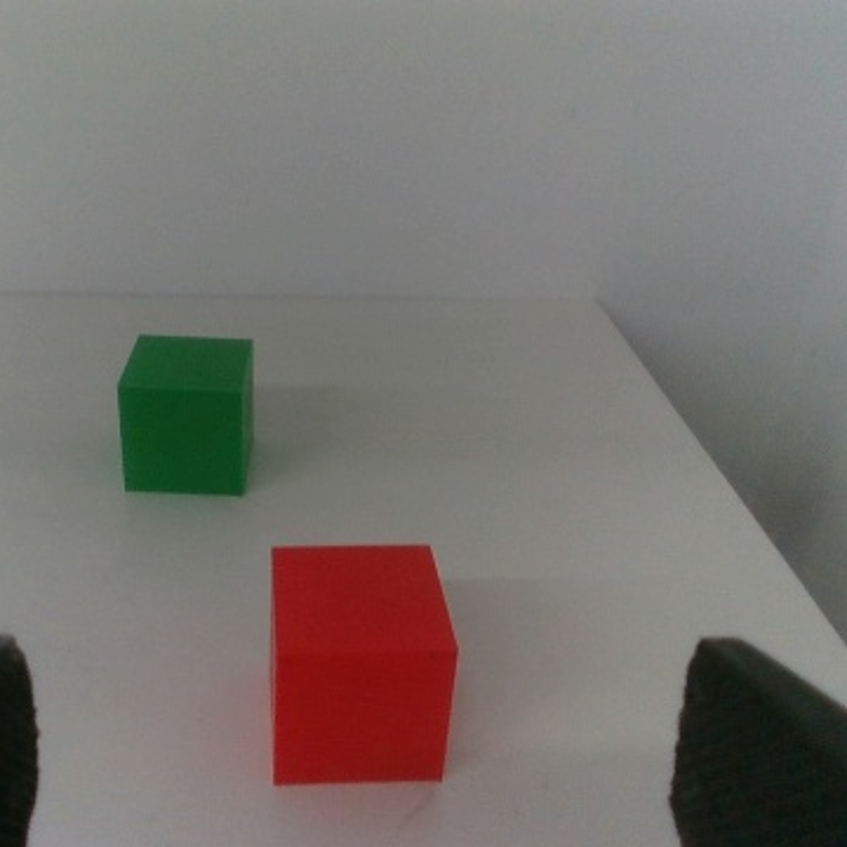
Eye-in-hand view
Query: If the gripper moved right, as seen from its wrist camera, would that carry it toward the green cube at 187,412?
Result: No
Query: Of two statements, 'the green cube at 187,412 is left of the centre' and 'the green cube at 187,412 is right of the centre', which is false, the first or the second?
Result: The second
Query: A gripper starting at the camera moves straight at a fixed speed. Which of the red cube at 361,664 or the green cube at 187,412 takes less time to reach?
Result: The red cube
